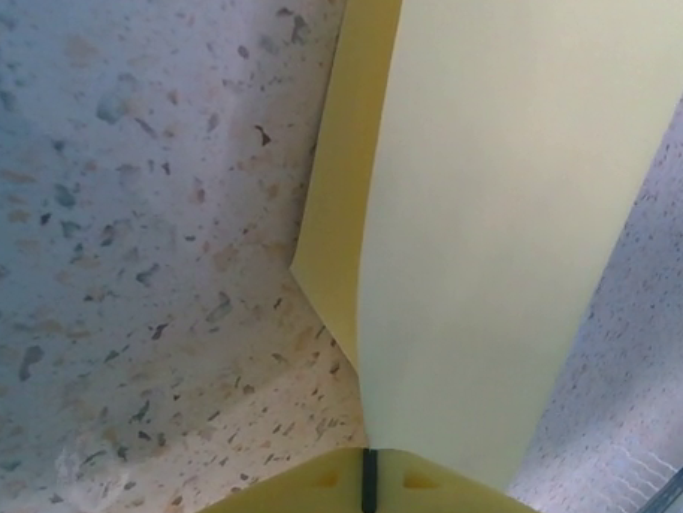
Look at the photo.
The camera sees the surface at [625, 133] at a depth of 14 cm.
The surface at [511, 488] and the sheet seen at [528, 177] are 15 cm apart.
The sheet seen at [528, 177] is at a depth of 12 cm.
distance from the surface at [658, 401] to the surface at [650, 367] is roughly 6 cm
